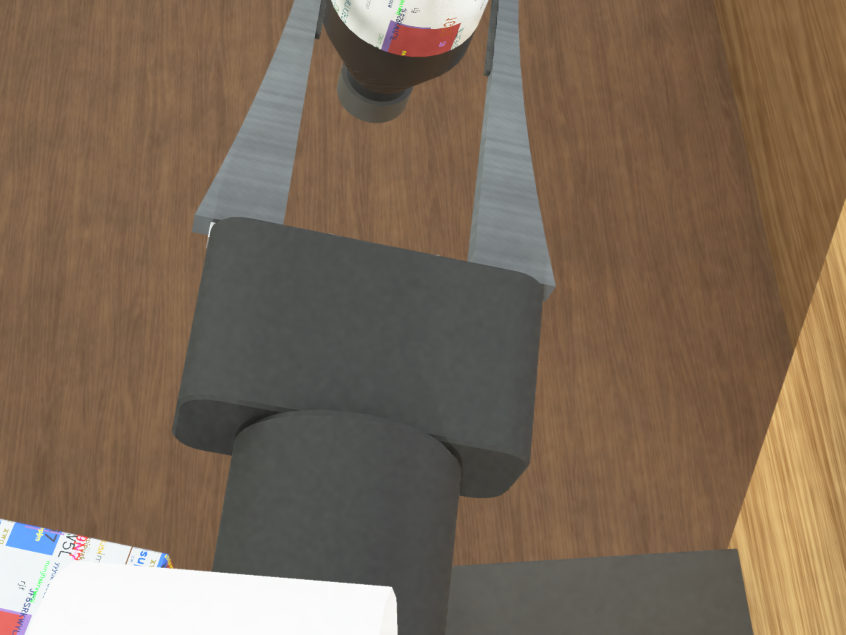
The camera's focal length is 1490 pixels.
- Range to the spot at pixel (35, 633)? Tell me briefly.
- I'd estimate 26cm.
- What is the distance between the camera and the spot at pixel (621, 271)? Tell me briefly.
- I'd estimate 172cm.
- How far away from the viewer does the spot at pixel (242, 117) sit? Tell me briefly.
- Approximately 187cm.
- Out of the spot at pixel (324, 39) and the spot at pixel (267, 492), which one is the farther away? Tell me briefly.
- The spot at pixel (324, 39), it's more distant.
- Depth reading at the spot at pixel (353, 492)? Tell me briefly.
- Looks like 41cm.
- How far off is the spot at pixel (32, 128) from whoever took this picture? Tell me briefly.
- About 187cm from the camera.
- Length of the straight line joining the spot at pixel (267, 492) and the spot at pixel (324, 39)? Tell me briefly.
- It's about 157cm.
